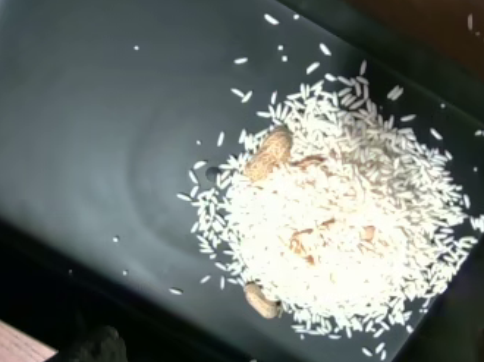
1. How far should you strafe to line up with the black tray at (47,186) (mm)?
Left: 121 mm.
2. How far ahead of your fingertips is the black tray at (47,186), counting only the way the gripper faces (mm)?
137 mm.
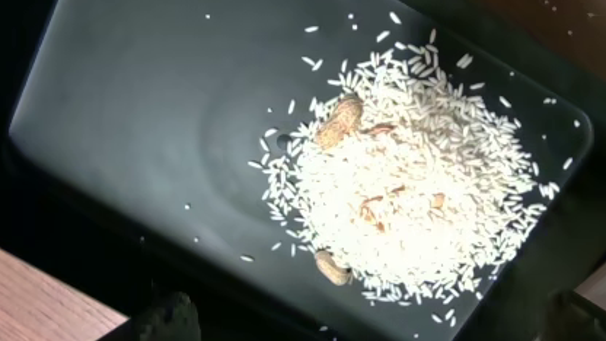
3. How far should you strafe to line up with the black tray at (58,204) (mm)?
Left: 155 mm.
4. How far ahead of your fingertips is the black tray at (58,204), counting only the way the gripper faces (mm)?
131 mm.
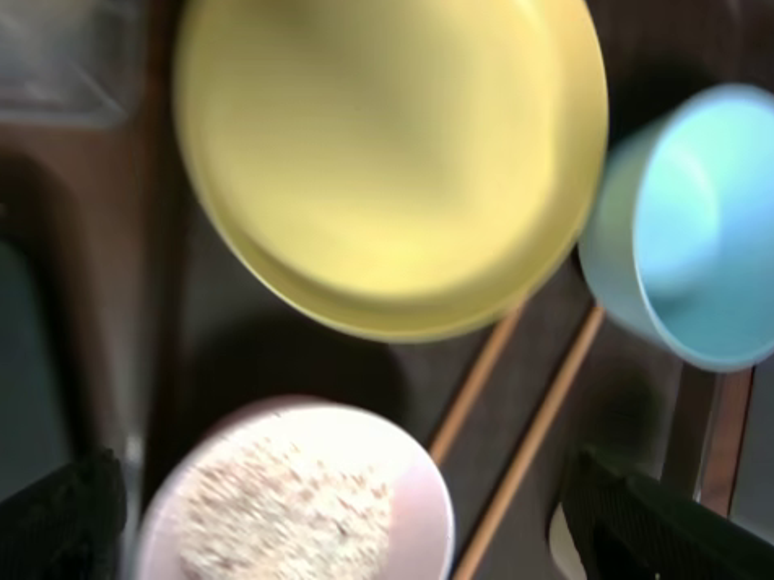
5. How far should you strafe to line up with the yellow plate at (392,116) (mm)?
Right: 23 mm.
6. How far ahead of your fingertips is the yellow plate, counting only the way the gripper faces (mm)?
172 mm.
